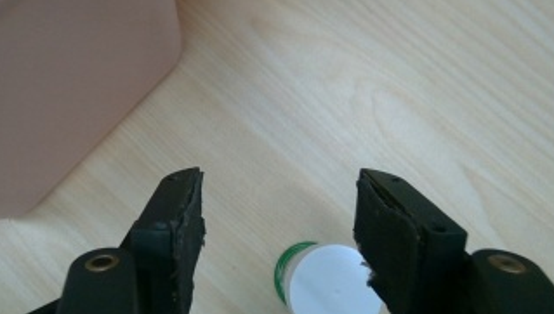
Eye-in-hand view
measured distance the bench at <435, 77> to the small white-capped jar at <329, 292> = 15.9 cm
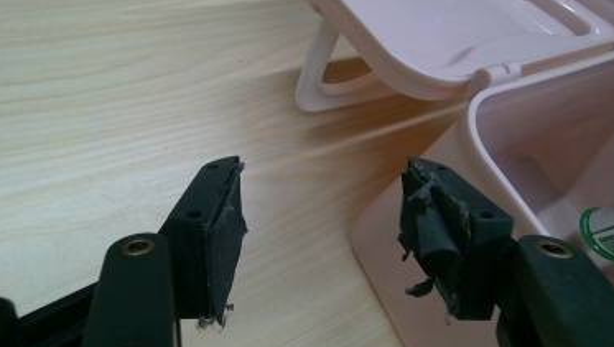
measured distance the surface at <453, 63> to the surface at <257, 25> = 18.1 cm
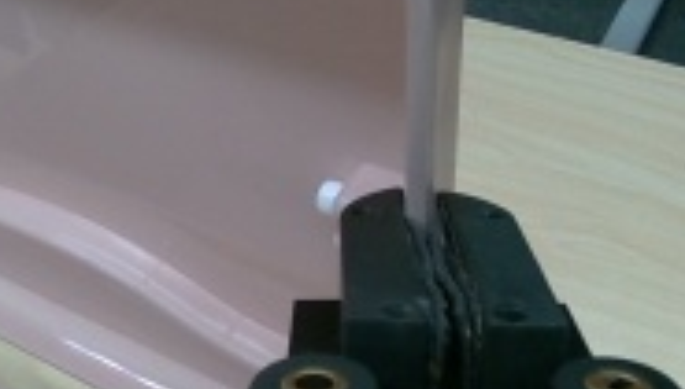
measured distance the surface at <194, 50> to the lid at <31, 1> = 4.3 cm
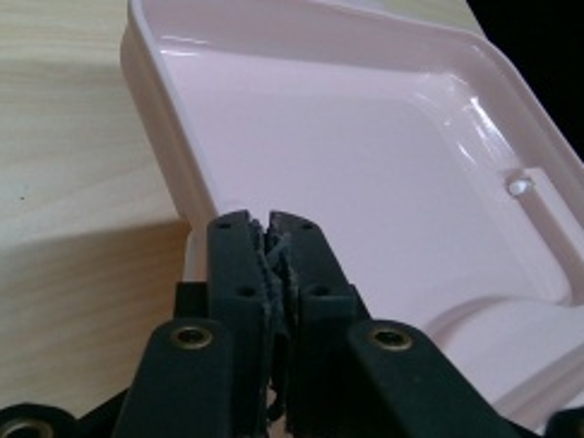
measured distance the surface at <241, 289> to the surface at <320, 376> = 1.9 cm
